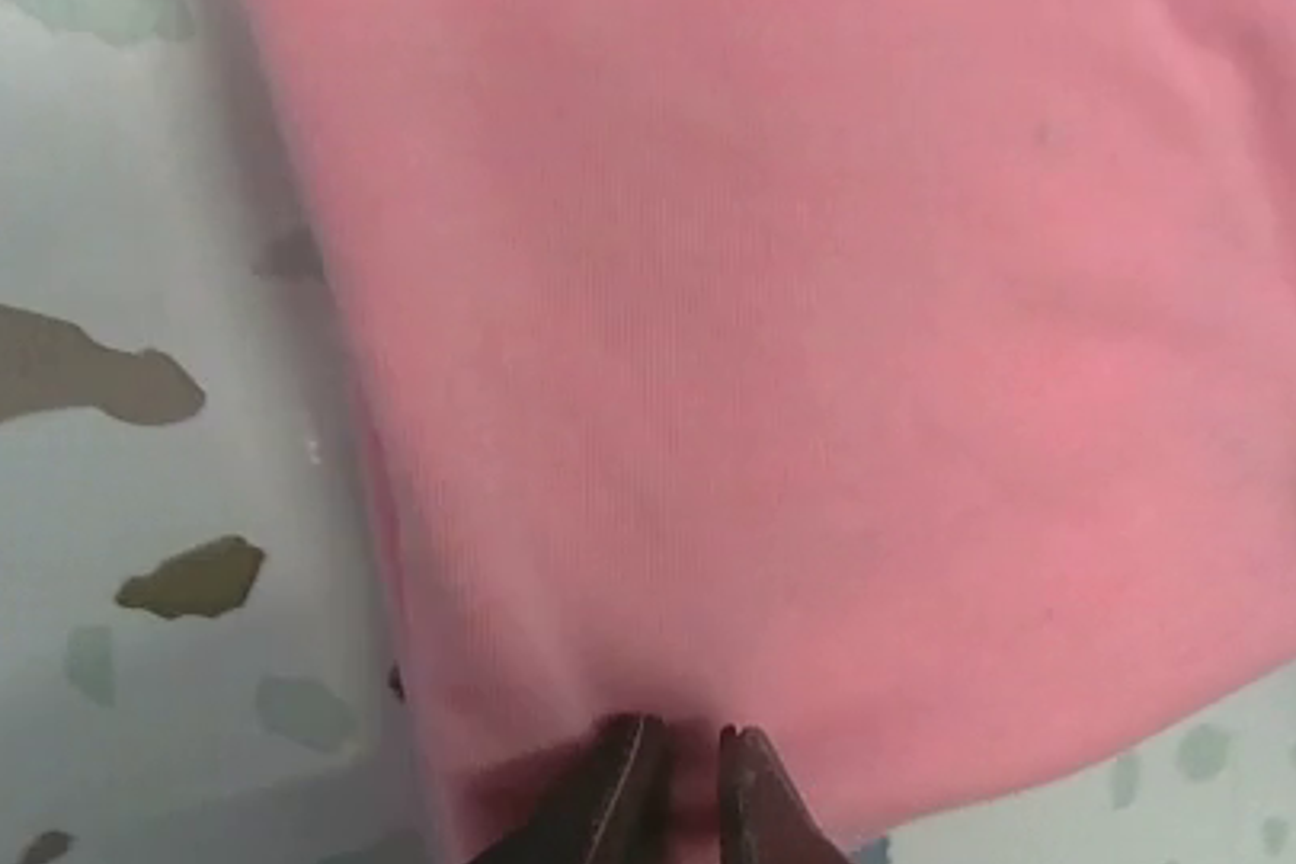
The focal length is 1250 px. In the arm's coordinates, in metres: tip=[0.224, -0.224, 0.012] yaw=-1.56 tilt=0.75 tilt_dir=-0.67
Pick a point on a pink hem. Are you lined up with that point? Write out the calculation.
Pink hem: pixel (926, 276)
Where the gripper would land if it went straight down: (675, 740)
Error right in the picture ≈ 0.035 m
Error up in the picture ≈ 0.054 m
Picture right, in the arm's axes = (cos(yaw), sin(yaw)) = (cos(-1.56), sin(-1.56)) = (0.011, -1.000)
Picture up, in the arm's axes = (-sin(yaw), cos(yaw)) = (1.000, 0.011)
Move = error right × picture right + error up × picture up = 0.035 × (0.011, -1.000) + 0.054 × (1.000, 0.011) = (0.054, -0.034) m
New position = tip + move = (0.224, -0.224) + (0.054, -0.034) = (0.278, -0.258) m
Length of the move = √(0.054² + (-0.034)²) = 0.064 m
Lined up (within 0.02 m)? 0.064 ≥ 0.02, so no
